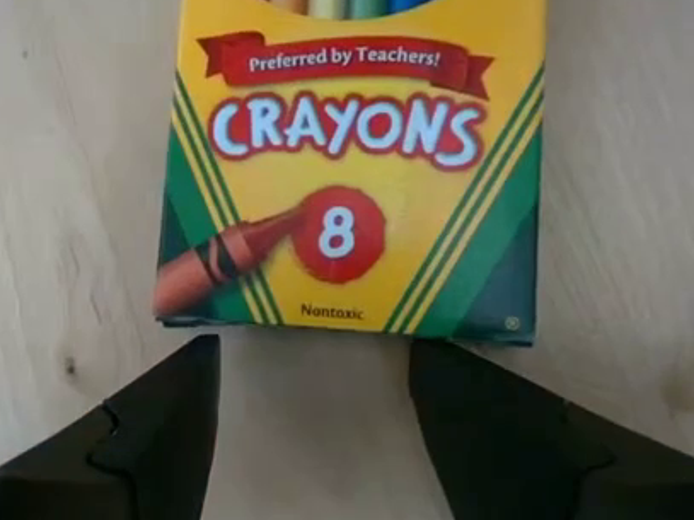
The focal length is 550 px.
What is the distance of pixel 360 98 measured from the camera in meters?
0.104

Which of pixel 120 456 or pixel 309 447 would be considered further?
pixel 309 447

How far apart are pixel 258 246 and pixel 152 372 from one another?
3.1 centimetres

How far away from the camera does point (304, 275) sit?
10.2 cm

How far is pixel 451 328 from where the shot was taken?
102mm

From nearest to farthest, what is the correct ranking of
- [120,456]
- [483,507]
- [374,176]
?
[120,456]
[483,507]
[374,176]

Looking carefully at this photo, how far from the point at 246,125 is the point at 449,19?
4.2 centimetres

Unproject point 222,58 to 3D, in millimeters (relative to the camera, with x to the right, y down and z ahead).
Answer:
(-24, -39, 106)

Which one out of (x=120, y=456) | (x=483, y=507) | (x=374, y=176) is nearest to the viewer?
(x=120, y=456)

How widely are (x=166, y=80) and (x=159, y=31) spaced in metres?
0.011

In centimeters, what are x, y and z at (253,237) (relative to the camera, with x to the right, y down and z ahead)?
(-1.8, -0.4, 10.2)

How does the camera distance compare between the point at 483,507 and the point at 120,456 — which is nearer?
the point at 120,456

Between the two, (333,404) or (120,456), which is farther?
(333,404)

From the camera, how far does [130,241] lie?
0.114 meters

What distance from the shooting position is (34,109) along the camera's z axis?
116 millimetres

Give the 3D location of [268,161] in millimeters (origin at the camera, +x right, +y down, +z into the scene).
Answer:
(-15, -19, 104)

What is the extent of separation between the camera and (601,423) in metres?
0.074

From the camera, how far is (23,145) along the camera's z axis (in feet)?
0.380

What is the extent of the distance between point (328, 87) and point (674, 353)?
0.082 metres

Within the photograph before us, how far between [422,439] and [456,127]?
2.35 inches

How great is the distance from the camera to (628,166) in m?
0.115

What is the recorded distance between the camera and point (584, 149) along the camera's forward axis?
115 mm
